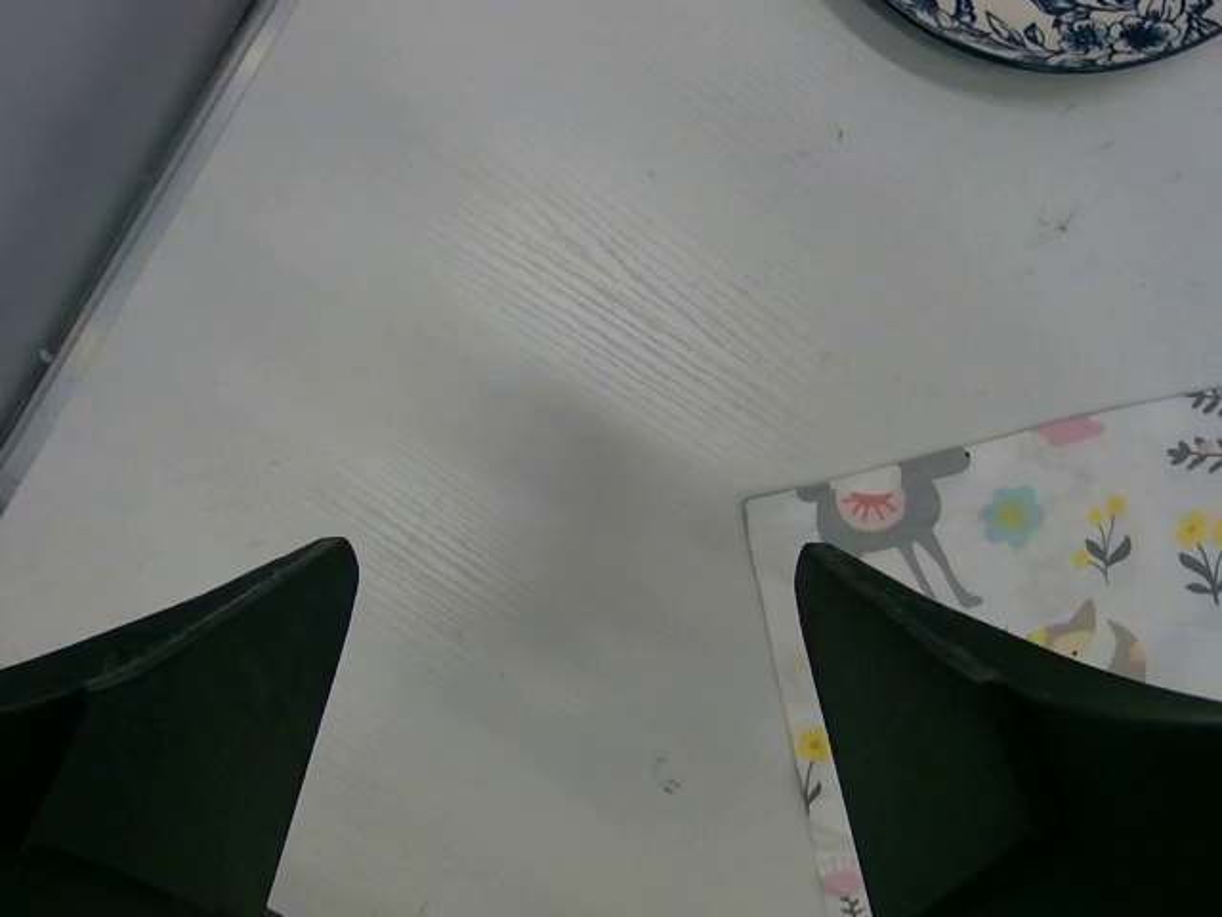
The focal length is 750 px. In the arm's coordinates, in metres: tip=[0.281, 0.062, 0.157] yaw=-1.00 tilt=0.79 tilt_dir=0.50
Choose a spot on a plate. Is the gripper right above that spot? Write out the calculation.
Plate: pixel (1058, 37)
Spot straight below the gripper: (563, 477)
Error right in the picture ≈ 0.176 m
Error up in the picture ≈ 0.161 m
Picture right, in the arm's axes = (cos(yaw), sin(yaw)) = (cos(-1.00), sin(-1.00)) = (0.540, -0.841)
Picture up, in the arm's axes = (-sin(yaw), cos(yaw)) = (0.841, 0.540)
Move = error right · picture right + error up · picture up = 0.176 · (0.540, -0.841) + 0.161 · (0.841, 0.540) = (0.230, -0.061) m
New position = tip + move = (0.281, 0.062) + (0.230, -0.061) = (0.511, 0.001) m
Distance to move = √(0.230² + (-0.061)²) = 0.238 m
Lined up (within 0.02 m)? 0.238 ≥ 0.02, so no
